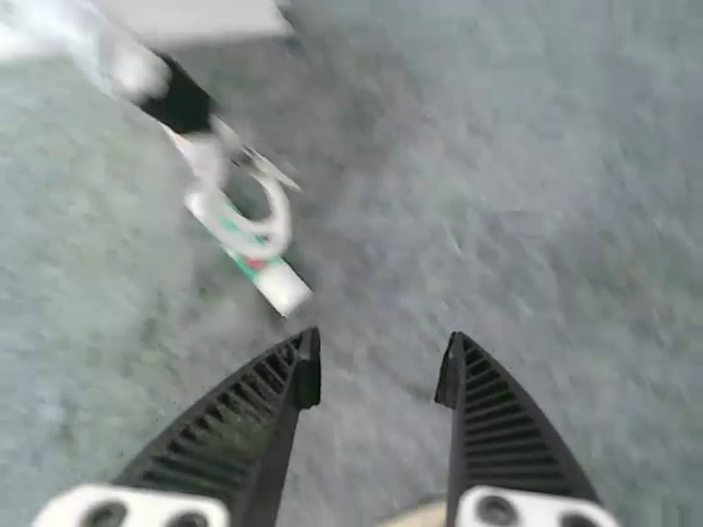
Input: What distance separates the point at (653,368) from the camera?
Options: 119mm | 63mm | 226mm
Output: 226mm
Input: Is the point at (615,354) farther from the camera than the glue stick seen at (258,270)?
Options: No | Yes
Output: No
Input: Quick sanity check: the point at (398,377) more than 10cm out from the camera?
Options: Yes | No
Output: Yes
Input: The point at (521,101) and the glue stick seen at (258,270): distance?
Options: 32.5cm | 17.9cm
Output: 17.9cm
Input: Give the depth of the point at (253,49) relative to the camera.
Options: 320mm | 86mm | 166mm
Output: 320mm
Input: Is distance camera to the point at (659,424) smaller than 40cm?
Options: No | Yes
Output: Yes
